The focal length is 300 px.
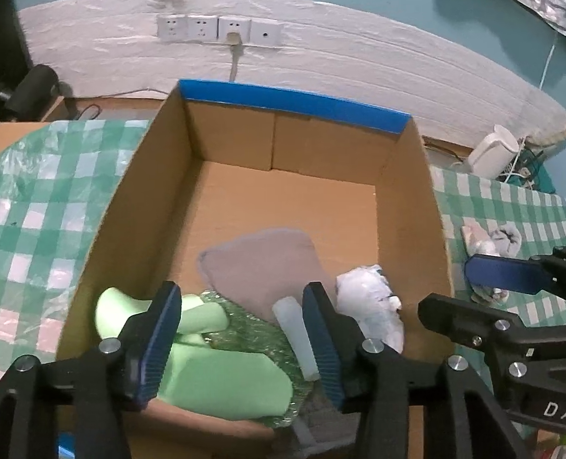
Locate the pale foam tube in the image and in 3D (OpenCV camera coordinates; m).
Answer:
(295, 336), at (0.011, 0.077, 0.207)

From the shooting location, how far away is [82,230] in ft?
0.899

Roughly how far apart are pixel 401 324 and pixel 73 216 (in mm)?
345

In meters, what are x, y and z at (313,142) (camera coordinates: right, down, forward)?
(0.032, -0.087, 0.296)

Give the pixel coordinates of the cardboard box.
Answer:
[143, 194]

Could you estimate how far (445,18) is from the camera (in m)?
0.592

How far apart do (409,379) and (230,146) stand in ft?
0.946

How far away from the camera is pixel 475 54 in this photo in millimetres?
670

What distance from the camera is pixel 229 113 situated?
0.898ft

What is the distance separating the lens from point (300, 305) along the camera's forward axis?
0.783 feet

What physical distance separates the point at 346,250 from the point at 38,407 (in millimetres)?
288

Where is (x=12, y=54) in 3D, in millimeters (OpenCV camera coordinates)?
(-813, -538, 515)

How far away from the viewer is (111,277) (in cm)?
18.0

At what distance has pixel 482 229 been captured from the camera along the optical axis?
0.357m

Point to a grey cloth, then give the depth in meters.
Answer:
[266,262], 0.259 meters

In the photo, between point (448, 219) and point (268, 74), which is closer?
point (448, 219)

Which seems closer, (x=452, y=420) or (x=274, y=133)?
(x=452, y=420)

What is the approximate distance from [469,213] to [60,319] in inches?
20.66

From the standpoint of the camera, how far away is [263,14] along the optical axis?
62.9 centimetres
